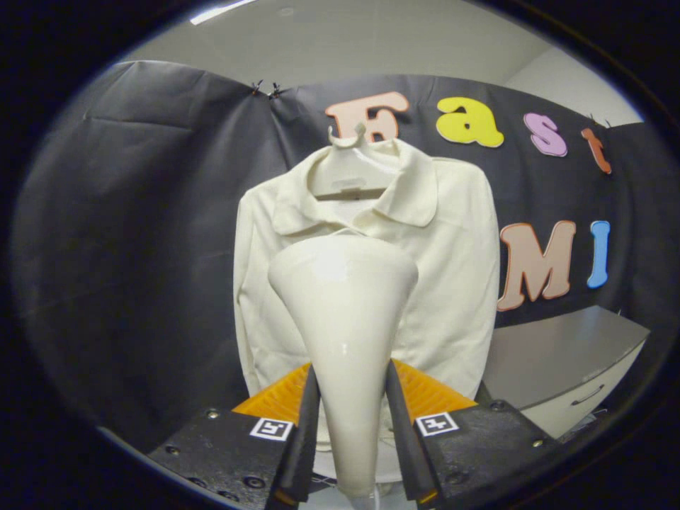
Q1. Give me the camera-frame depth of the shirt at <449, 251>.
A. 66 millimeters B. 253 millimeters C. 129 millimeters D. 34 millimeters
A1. B.

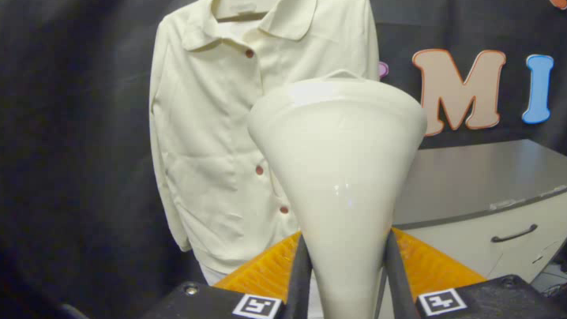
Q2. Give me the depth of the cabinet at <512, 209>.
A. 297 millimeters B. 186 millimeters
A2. A.

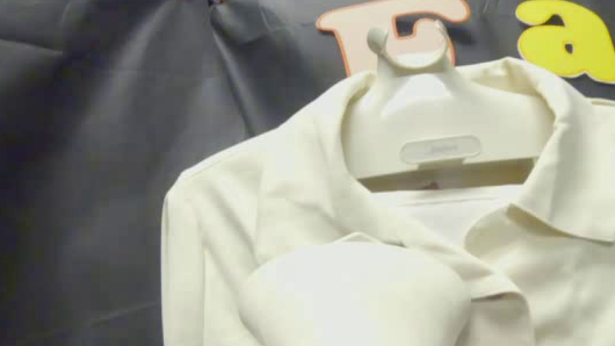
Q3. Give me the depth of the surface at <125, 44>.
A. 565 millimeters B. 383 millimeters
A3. A.

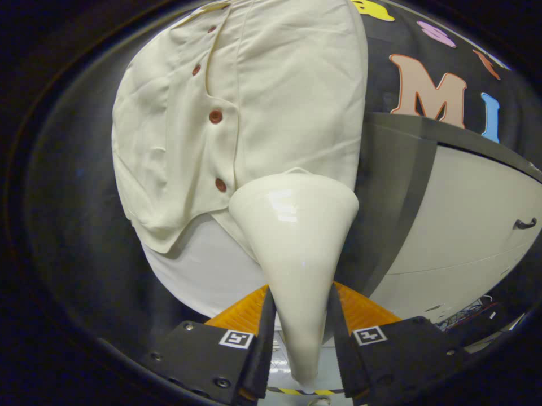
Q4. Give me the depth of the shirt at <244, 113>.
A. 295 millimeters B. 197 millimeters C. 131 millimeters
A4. C.

